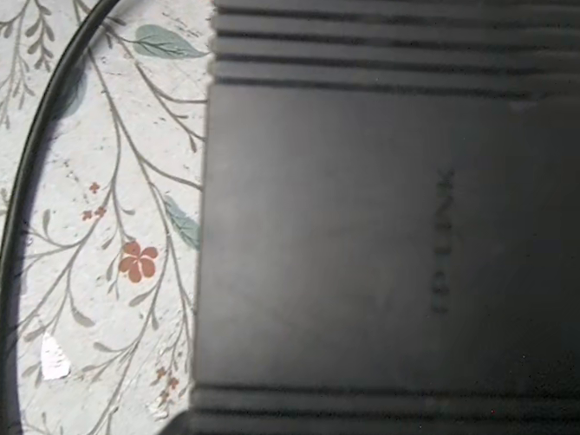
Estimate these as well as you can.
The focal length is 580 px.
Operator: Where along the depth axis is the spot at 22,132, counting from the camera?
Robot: About 27.2 cm from the camera.
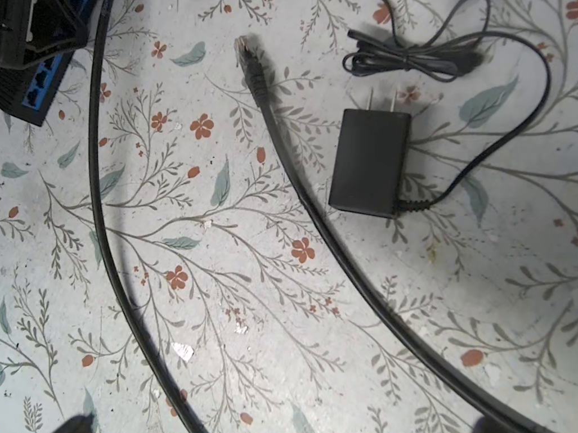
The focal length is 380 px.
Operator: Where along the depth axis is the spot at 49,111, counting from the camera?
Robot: About 30.2 cm from the camera.
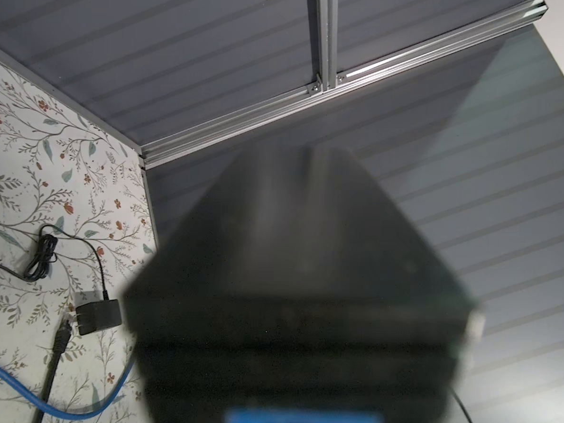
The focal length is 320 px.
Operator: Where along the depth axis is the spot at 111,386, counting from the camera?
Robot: About 43.3 cm from the camera.
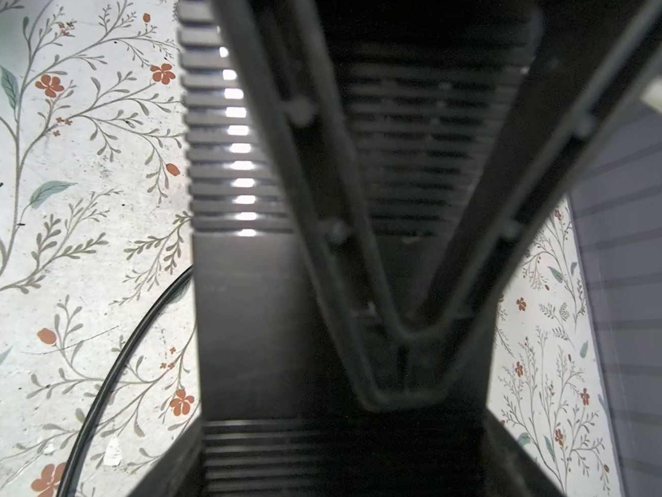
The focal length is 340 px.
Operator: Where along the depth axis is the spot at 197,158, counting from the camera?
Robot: About 6.1 cm from the camera.
